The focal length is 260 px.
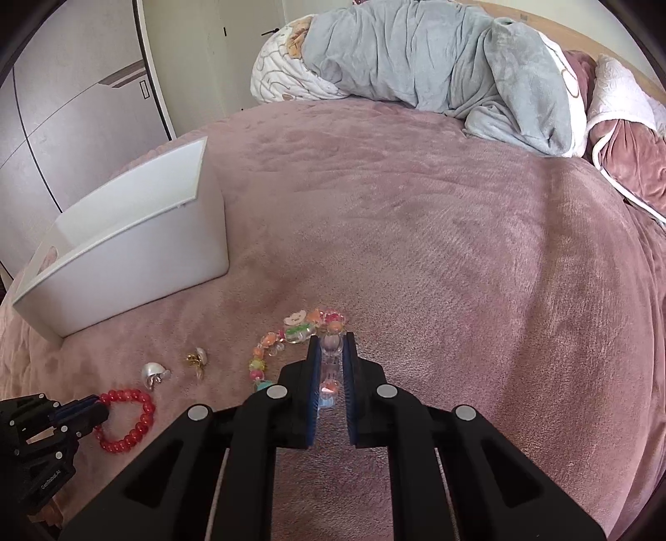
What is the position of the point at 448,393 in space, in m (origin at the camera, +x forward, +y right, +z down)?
(0.122, 0.065, 0.066)

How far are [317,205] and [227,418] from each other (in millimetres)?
243

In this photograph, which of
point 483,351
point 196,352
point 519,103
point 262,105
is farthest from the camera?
point 262,105

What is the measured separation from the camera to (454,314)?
154 millimetres

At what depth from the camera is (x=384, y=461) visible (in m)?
0.102

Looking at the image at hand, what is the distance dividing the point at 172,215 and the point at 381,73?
27.61 inches

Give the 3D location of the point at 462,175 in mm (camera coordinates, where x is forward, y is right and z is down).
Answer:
(281, 167, -130)

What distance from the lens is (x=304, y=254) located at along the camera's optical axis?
22.1 centimetres

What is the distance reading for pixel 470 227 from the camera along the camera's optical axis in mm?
208

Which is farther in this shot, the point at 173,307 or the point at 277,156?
the point at 277,156

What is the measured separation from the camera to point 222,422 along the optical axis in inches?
2.49

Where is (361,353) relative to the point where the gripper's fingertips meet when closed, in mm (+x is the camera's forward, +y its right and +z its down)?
(17, 16, 9)

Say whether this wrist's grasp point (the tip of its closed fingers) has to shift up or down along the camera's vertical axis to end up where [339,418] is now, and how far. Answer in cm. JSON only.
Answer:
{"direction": "down", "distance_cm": 3.8}

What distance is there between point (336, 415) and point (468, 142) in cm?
50.7

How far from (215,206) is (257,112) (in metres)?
0.599

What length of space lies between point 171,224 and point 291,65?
0.769 m

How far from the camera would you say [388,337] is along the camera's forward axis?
0.151m

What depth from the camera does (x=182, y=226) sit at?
0.177 metres

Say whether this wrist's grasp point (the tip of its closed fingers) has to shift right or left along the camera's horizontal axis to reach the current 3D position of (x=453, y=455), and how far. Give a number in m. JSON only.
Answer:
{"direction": "right", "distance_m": 0.032}

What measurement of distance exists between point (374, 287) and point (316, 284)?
44mm

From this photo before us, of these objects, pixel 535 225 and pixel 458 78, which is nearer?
pixel 535 225

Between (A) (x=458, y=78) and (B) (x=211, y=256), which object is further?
(A) (x=458, y=78)

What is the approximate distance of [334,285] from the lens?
0.189 meters

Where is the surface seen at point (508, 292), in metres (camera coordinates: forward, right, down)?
(0.161, 0.133, 0.012)

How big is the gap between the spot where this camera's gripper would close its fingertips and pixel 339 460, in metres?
0.062

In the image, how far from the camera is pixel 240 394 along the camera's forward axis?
0.140m

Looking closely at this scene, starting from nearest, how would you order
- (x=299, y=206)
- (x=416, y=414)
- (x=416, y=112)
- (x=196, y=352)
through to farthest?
(x=416, y=414) < (x=196, y=352) < (x=299, y=206) < (x=416, y=112)
